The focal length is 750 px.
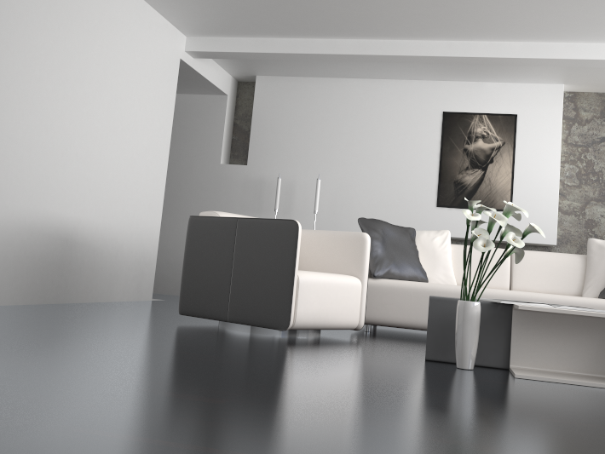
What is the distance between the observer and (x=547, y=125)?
753 cm

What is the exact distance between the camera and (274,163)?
8.14 m

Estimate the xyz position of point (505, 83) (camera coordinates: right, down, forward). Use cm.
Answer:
(209, -148, 765)

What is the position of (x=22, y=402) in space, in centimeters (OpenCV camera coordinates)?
(-67, 42, 183)

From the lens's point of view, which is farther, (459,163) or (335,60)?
(459,163)

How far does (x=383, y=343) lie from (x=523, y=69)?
3795 mm

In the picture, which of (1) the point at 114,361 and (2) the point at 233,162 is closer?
(1) the point at 114,361

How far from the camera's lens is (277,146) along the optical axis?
8.15 m

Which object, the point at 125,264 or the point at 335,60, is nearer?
the point at 125,264

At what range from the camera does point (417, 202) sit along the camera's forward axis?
7761 mm

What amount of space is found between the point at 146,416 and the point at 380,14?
4802 mm

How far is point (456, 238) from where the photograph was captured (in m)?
7.86

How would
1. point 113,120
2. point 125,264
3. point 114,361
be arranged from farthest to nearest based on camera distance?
point 125,264 → point 113,120 → point 114,361

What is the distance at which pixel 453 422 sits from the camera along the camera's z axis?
6.96ft

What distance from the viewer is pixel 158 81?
6560 mm

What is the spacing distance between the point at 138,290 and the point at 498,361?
3.71 m

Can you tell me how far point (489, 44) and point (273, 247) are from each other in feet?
10.7

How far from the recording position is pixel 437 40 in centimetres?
650

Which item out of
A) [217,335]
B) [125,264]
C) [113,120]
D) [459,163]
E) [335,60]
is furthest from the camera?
[459,163]

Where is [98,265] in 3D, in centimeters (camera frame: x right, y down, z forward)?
(-157, 29, 581)

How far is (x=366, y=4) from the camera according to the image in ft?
19.0

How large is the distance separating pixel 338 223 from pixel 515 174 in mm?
1876

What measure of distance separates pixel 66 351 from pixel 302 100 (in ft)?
18.6
